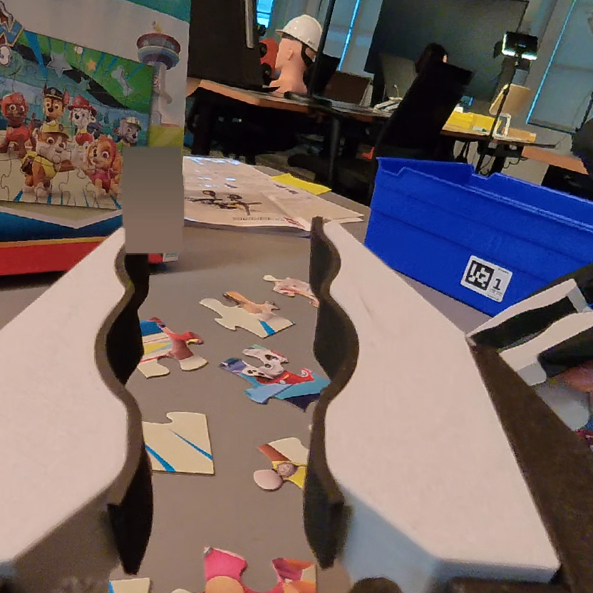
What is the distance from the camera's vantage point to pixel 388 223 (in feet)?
1.966

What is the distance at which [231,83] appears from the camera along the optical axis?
541mm

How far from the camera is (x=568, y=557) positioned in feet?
0.223

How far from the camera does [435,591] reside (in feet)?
0.218

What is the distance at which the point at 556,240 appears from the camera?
49.4 centimetres

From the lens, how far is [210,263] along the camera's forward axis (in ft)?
1.604

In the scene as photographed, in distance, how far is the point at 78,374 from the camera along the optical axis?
85mm

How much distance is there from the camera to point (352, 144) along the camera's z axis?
3.170m

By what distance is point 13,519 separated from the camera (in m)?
0.065
